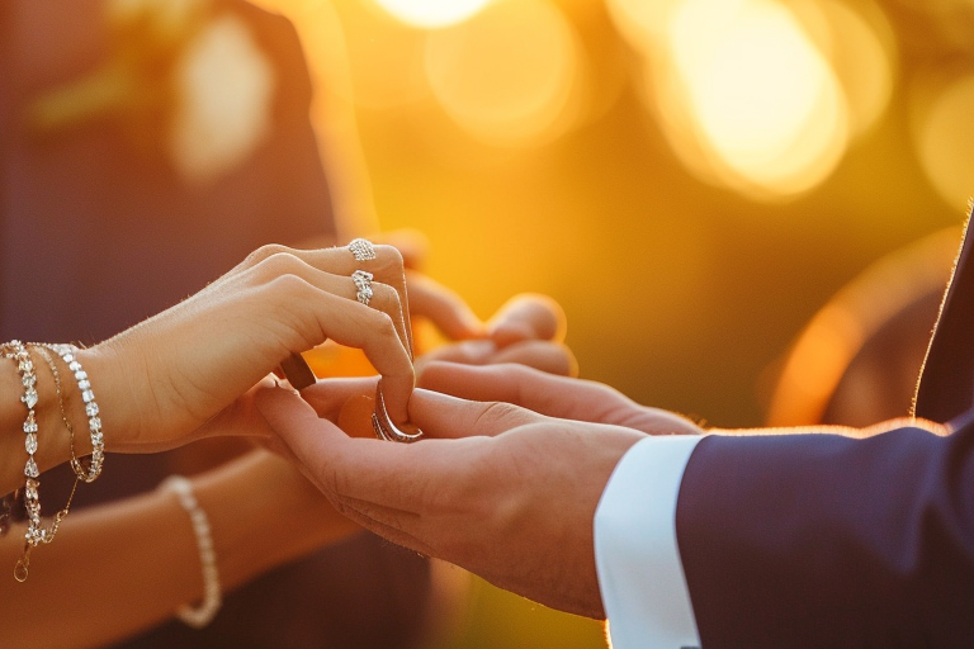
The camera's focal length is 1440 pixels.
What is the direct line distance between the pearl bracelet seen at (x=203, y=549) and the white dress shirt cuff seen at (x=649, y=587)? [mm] Close to 272mm.
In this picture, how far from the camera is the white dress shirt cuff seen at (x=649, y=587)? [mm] Close to 413mm.
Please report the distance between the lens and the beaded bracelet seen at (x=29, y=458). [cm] I'd estimate 45.3cm.
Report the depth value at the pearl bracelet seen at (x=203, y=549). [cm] Its depth is about 63.7cm.
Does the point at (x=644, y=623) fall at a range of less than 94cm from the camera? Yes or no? Yes.
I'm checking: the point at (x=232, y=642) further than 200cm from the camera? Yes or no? No.
